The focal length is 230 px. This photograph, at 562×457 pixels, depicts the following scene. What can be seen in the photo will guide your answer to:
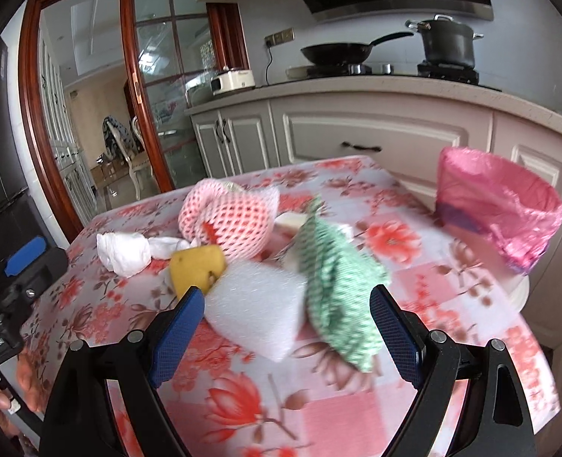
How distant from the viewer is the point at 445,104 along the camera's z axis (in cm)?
38.3

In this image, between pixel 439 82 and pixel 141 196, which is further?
pixel 141 196

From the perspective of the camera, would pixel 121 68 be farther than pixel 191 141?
Yes

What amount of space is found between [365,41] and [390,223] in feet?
3.654

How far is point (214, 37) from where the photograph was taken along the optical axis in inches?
49.62

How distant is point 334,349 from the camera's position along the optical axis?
171 mm

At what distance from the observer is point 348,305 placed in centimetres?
15.2

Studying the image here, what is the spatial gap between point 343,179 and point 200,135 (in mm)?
1198

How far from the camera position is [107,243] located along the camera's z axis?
259 mm

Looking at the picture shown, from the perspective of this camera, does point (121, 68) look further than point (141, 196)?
Yes

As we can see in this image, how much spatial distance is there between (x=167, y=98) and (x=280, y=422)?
1762 millimetres

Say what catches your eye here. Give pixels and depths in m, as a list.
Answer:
- yellow sponge [196, 267]: 0.206 m

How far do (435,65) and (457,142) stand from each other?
0.317 metres

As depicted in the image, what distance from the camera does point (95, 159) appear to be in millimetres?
4079

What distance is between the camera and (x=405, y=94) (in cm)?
44.3

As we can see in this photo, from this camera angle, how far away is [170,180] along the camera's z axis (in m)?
1.475

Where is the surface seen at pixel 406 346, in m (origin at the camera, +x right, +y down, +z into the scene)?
(0.046, 0.044, 0.068)

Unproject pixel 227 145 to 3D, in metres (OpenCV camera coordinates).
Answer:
(-0.282, -0.439, 1.146)
